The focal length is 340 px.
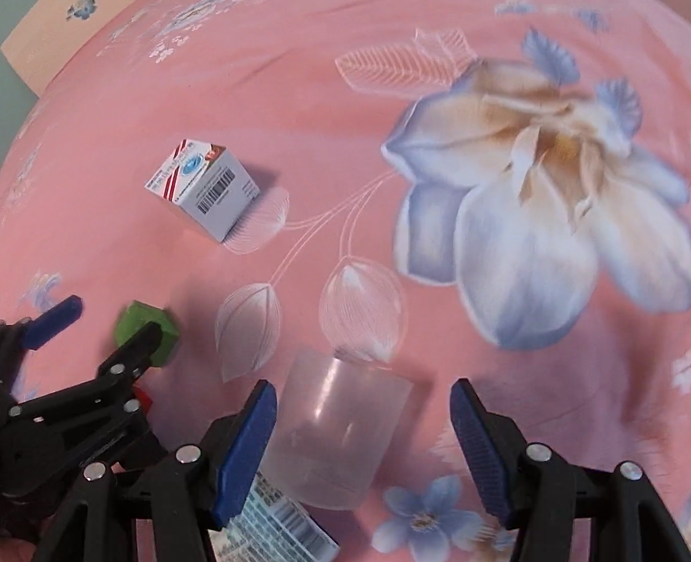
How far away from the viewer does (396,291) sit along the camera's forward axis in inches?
6.15

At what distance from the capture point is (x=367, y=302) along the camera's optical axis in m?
0.16

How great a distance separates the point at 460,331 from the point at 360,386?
0.163 feet

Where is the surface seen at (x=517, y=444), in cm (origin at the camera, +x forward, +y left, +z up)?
(7.3, -4.5, -4.2)

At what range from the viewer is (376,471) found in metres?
0.13

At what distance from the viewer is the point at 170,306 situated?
0.666 ft

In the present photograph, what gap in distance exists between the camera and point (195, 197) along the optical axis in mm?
174

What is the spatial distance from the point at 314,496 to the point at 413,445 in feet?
0.17

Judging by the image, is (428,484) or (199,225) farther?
(199,225)

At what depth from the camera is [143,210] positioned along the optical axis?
0.810 feet

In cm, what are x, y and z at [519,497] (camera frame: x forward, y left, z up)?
(5.6, -3.8, -4.7)

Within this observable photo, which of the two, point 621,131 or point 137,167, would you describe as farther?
point 137,167

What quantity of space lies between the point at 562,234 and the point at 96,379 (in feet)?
0.79

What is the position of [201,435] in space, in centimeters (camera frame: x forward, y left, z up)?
(16.5, 8.2, -8.5)

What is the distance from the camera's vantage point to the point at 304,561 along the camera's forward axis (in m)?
0.10

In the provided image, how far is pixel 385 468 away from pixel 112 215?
0.31 meters

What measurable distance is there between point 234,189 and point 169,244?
2.85 inches

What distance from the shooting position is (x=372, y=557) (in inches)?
4.55

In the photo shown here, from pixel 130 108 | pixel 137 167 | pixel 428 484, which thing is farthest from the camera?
pixel 130 108

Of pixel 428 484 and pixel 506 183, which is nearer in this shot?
pixel 428 484

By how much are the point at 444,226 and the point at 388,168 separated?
0.168 ft

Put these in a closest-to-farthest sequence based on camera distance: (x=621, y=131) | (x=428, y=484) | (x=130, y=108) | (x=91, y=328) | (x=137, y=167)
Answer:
(x=428, y=484) → (x=621, y=131) → (x=91, y=328) → (x=137, y=167) → (x=130, y=108)

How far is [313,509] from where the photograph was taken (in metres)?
0.13
